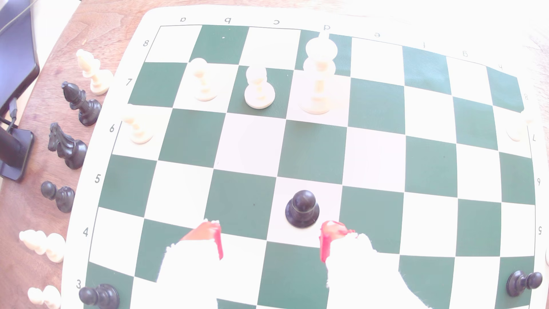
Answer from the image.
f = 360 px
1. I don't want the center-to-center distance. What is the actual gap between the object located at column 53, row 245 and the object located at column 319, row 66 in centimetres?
18.2 centimetres
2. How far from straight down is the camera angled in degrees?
22 degrees
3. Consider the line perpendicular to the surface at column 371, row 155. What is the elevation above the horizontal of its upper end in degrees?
89 degrees
